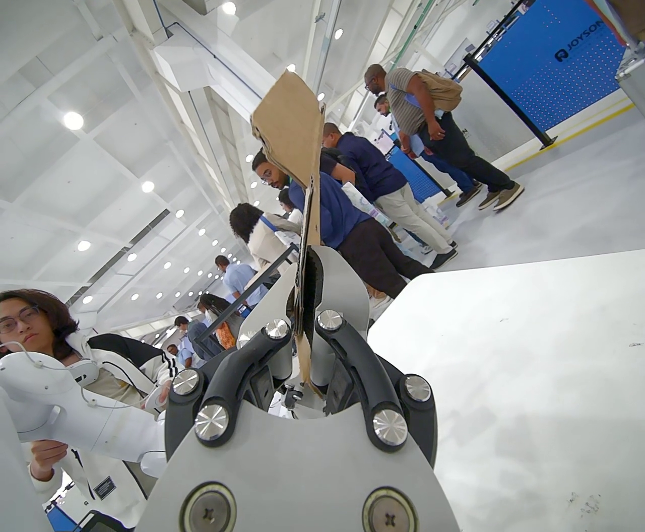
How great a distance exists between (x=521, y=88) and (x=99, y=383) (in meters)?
3.626

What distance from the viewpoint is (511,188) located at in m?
2.142

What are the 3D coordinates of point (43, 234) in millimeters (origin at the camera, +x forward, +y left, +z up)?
(3009, 3552, 303)

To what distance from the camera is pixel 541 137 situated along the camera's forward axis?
2217mm

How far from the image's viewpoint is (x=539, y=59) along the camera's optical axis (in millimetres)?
1857

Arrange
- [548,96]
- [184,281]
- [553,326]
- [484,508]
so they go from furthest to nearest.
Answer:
1. [184,281]
2. [548,96]
3. [553,326]
4. [484,508]

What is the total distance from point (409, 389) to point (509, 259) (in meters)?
2.017

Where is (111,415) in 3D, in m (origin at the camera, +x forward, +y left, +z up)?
(0.419, 0.365, -0.289)

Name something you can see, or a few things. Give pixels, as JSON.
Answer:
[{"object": "carton", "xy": [292, 135]}]

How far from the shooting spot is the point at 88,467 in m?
0.507

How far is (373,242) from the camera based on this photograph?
5.077 feet

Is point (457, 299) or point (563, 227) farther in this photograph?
point (563, 227)

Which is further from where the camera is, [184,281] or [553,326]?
[184,281]

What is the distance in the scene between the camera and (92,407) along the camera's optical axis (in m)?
0.404

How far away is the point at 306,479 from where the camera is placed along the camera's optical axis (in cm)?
4.9

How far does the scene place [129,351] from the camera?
81.5 cm

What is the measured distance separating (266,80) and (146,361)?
242.0 cm

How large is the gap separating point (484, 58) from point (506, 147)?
3.492ft
